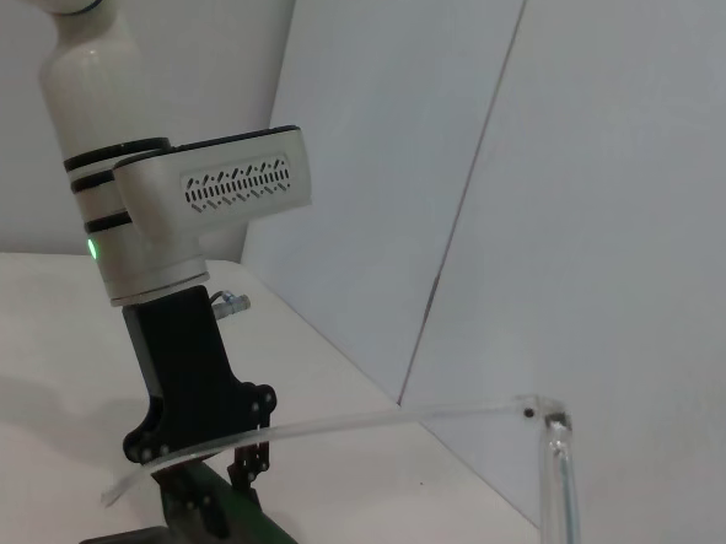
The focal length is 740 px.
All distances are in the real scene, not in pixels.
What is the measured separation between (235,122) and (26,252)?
1.015 ft

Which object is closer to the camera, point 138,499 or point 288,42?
point 138,499

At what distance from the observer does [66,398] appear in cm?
65.0

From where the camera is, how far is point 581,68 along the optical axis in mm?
578

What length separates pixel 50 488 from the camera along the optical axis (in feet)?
1.797

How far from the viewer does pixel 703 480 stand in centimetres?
49.0

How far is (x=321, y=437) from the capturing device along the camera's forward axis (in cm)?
67.4

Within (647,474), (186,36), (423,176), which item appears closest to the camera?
(647,474)

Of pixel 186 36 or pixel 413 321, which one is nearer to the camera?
pixel 413 321

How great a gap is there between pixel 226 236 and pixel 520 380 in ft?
1.710

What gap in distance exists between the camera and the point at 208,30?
3.076 feet

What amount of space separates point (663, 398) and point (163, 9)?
715 millimetres

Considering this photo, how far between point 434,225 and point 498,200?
83 millimetres

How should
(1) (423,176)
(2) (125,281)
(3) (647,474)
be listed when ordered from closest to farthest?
(2) (125,281), (3) (647,474), (1) (423,176)

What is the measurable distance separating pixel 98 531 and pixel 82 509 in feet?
0.081

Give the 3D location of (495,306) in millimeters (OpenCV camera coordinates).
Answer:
(114, 30, 639)

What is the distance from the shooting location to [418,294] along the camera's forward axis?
0.720 meters

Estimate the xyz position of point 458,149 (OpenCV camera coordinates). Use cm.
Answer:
(8.8, -11.3, 68.2)

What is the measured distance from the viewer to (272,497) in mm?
591

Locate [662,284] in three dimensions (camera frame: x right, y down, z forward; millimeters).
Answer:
(206, 8, 515)

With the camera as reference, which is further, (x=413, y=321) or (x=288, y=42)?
(x=288, y=42)

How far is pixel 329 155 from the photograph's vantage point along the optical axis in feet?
2.792

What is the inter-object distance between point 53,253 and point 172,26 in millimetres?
316
